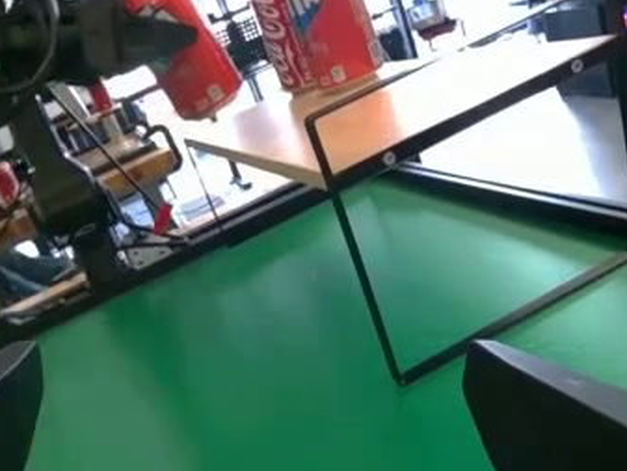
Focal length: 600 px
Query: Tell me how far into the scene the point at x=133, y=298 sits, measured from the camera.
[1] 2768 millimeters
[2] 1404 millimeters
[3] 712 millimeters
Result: 3
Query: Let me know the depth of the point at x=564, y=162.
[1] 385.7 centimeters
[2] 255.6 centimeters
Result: 2
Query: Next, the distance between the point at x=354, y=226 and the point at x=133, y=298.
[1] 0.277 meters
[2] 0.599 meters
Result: 1
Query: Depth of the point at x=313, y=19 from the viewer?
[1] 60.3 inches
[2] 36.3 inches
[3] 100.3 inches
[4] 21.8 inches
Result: 4
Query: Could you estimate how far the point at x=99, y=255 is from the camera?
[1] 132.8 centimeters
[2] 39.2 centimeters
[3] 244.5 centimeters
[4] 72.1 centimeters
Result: 4
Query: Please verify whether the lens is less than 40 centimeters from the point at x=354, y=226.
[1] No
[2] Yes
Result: 1
